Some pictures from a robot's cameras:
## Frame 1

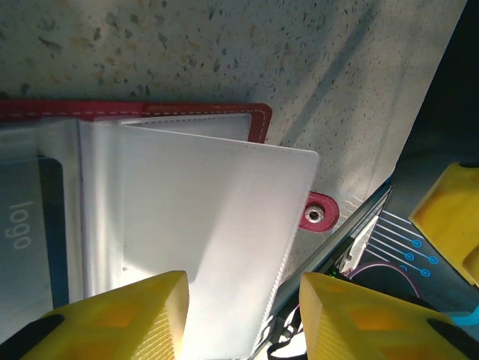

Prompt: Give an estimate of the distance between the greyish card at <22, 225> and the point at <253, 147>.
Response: 5.8 centimetres.

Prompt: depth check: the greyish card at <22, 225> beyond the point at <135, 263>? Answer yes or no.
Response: No.

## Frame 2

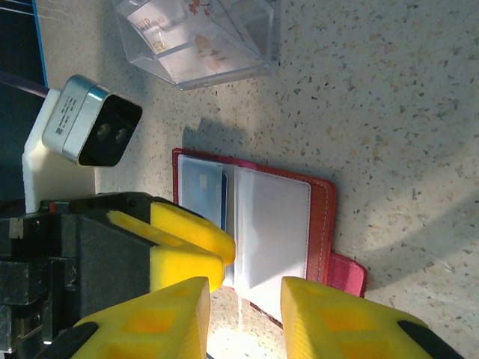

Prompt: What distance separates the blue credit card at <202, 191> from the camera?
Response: 22.1 centimetres.

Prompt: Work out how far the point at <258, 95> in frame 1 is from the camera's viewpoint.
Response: 12.5 centimetres.

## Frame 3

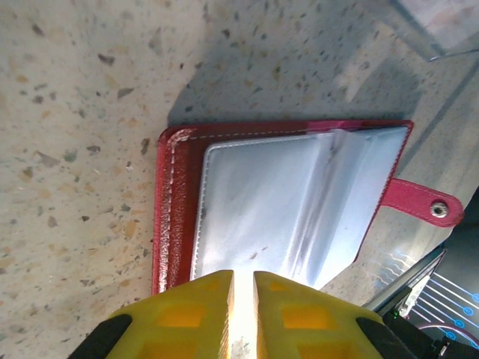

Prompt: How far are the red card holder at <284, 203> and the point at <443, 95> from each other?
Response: 16.5 centimetres.

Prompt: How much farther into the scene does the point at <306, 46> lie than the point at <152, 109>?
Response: 2.4 centimetres.

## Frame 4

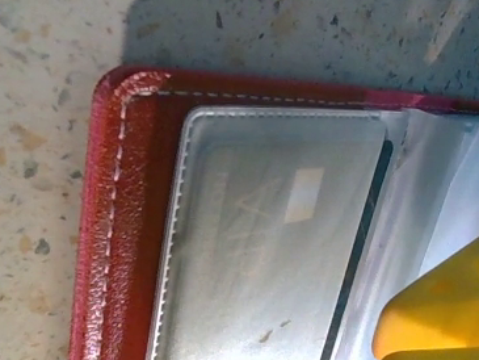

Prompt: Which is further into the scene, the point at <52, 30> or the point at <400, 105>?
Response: The point at <400, 105>.

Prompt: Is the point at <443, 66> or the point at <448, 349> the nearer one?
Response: The point at <448, 349>.

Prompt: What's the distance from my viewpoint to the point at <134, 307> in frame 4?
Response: 8.2 centimetres.

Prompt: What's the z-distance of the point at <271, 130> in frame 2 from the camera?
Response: 18.1 centimetres.

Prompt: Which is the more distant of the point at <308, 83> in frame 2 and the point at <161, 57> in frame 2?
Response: The point at <161, 57> in frame 2.

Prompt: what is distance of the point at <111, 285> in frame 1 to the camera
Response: 9.5 centimetres.

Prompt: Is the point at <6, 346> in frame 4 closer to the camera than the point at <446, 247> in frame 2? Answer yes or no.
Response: Yes.

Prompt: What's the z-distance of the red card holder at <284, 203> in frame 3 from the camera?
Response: 11.7 centimetres.

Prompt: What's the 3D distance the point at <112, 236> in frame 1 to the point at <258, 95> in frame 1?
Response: 8.0 centimetres.

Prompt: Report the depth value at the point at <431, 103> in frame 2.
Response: 11.8 centimetres.

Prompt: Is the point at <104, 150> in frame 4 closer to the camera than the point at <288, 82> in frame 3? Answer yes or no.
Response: Yes.

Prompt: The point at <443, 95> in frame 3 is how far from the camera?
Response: 20.1 centimetres.

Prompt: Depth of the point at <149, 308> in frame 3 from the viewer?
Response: 6.6 centimetres.

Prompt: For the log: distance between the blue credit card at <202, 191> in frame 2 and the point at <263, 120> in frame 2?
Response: 7.3 centimetres.

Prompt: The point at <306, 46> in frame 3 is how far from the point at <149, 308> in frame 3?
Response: 9.0 centimetres.

